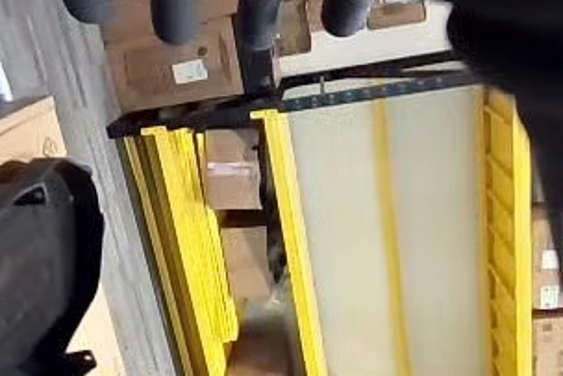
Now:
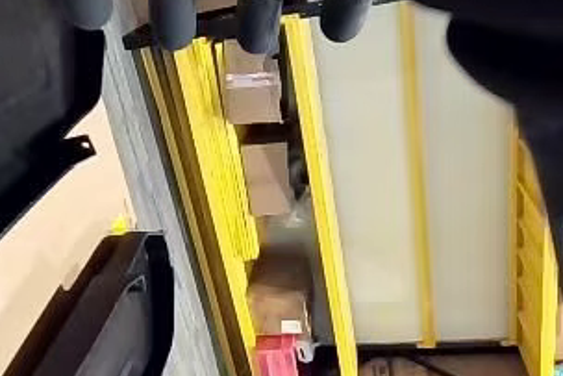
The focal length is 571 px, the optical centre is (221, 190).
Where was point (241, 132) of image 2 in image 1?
[221, 216]
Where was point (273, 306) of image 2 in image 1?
out of view
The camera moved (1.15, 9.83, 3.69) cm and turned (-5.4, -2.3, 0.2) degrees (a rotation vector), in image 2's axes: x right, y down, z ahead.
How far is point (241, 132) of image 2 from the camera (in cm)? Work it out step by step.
Match in image 1: (221, 216)
Lens distortion: small
Corrected for the turn = (221, 216) rotated by (5.4, 2.3, -0.2) degrees = (244, 162)
Parallax in y = 162 - 132 = 30 px
Pixels from centre = 162 - 190 = -28 px
Depth = (focal length * move down - pixels from centre * move ahead) / parallax = (571 * 9.83 - (-28) * 3.69) / 30 = (5612.93 - (-103.32)) / 30 = 5716.25 / 30 = 190.5 cm
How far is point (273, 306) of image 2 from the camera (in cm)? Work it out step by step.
Match in image 1: out of view, so can't triangulate
Estimated depth ≈ 215.0 cm
